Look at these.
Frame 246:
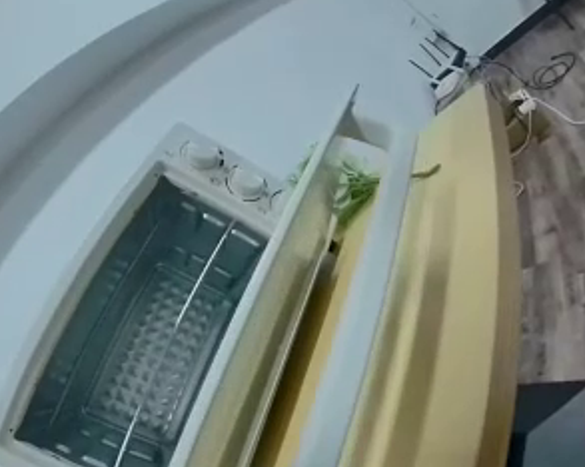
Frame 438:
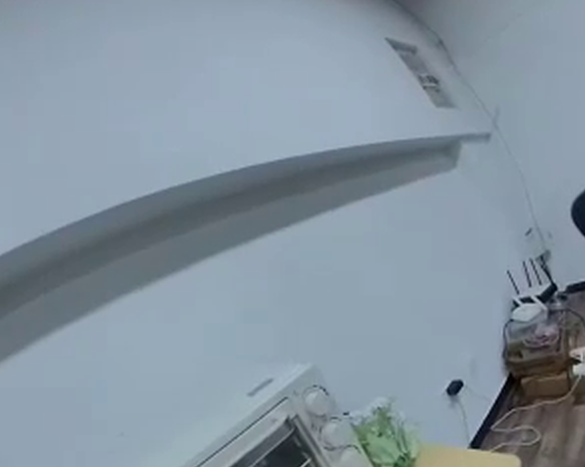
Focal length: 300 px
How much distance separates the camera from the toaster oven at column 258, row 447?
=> Around 31.7 cm.
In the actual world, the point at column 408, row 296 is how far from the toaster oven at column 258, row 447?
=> Looks like 107.1 cm.
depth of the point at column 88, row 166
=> Approximately 67.9 cm.
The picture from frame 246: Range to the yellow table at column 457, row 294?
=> 18.2 cm.
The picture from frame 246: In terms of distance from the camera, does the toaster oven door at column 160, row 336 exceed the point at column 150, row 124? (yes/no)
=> No.
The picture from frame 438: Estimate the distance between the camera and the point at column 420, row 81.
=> It's 197.7 cm away.
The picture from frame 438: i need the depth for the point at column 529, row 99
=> 208.2 cm.
